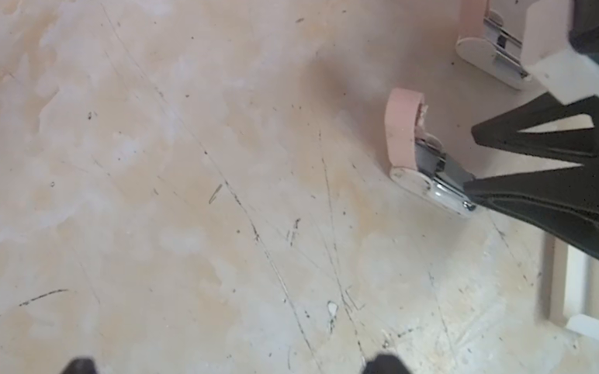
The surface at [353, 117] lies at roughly 13.7 inches from the camera.
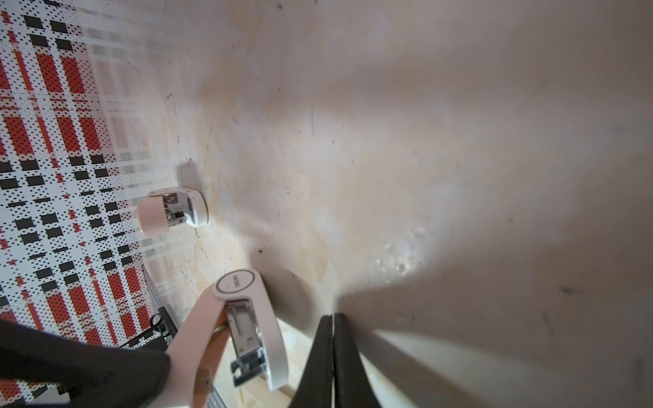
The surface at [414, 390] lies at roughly 3.1 inches from the camera.
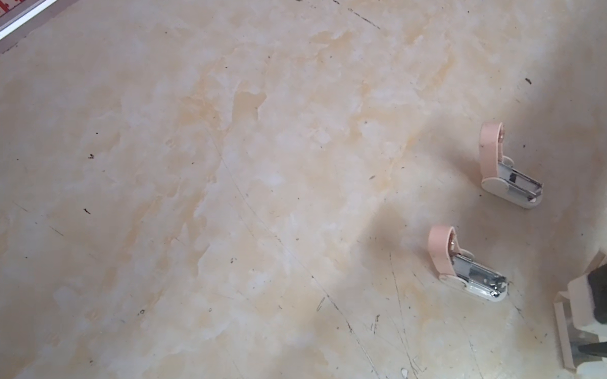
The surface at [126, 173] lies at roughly 13.3 inches from the camera.
